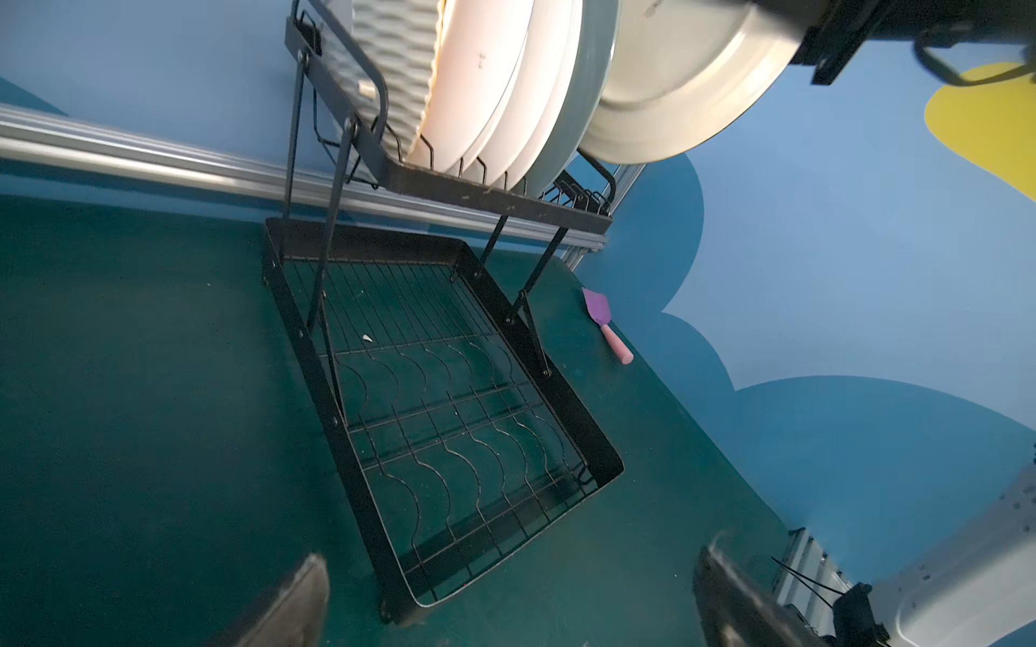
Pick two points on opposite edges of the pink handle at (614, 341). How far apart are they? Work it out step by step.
True size ≈ 8.9 cm
Opposite edges: (602, 325), (630, 362)
Size in the image = √((630 − 602)² + (362 − 325)²) = 46 px
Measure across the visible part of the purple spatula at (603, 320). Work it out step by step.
True size ≈ 17.3 cm
Opposite edges: (590, 290), (624, 364)
Size in the image = √((624 − 590)² + (364 − 290)²) = 81 px
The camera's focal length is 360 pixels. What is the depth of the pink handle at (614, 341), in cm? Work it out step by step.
Depth = focal length × true size ÷ size in the image = 360 × 8.9 ÷ 46 = 69.7 cm
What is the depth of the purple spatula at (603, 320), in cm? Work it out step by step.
Depth = focal length × true size ÷ size in the image = 360 × 17.3 ÷ 81 = 76.9 cm
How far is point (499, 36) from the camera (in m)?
0.206
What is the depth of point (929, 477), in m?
0.539
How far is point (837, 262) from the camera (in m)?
0.584
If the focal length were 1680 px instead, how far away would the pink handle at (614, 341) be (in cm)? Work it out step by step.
Depth = focal length × true size ÷ size in the image = 1680 × 8.9 ÷ 46 = 325.0 cm
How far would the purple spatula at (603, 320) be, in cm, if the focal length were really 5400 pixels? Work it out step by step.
Depth = focal length × true size ÷ size in the image = 5400 × 17.3 ÷ 81 = 1153.3 cm
